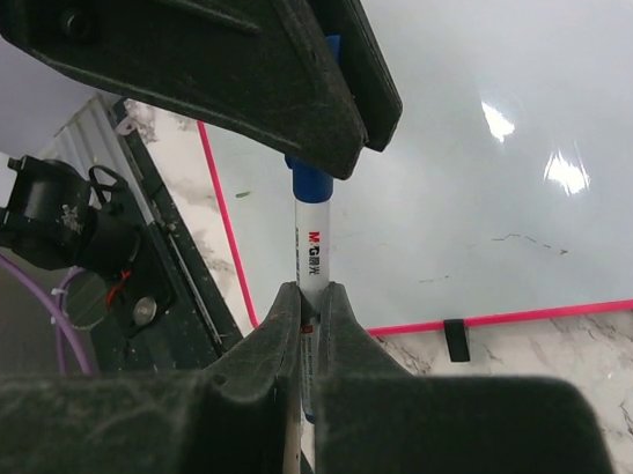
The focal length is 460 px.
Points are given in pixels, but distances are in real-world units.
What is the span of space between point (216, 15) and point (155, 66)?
2.0 centimetres

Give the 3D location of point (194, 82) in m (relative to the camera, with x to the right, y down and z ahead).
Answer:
(-0.028, -0.035, 0.104)

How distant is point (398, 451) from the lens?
30 mm

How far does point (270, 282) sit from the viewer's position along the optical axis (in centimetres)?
35.6

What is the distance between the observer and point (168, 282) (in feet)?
1.534

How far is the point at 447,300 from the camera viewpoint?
0.300 metres

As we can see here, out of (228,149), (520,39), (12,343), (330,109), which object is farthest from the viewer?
(12,343)

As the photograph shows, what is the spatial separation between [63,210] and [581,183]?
1.344ft

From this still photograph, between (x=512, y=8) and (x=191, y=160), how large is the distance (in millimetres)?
376

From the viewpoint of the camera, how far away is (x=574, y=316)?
292mm

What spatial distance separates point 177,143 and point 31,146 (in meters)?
0.289

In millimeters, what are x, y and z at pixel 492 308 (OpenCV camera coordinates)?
(114, 46, 289)

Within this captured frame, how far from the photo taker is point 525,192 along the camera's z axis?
268 millimetres

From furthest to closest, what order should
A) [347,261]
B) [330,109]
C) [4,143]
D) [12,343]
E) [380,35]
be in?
[4,143] > [12,343] > [347,261] > [380,35] > [330,109]

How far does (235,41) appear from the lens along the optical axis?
0.321 ft

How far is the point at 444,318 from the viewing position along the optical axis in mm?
303

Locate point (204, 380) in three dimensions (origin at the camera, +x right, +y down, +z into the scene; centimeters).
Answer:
(-0.9, 1.1, 3.6)

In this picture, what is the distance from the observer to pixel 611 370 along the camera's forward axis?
10.73 inches

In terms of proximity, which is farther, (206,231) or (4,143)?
(4,143)

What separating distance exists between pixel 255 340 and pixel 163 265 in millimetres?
416

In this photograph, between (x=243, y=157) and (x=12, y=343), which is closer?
(x=243, y=157)

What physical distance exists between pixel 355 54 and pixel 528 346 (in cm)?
26.2

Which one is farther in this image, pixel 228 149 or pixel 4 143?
pixel 4 143
